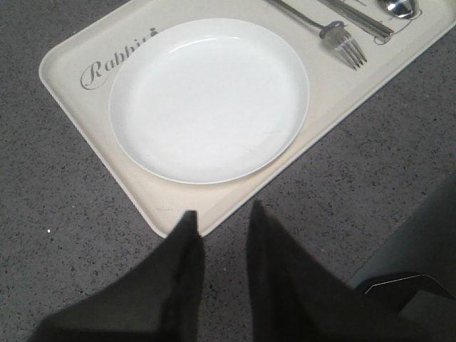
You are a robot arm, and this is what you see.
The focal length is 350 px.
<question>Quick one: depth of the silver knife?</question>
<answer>Roughly 36.6cm from the viewpoint.</answer>
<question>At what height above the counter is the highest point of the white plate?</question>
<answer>Its top is 1.7cm up.</answer>
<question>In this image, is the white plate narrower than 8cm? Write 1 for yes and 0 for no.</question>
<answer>0</answer>
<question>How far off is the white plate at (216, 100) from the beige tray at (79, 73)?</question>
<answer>I'd say 15.5cm.</answer>
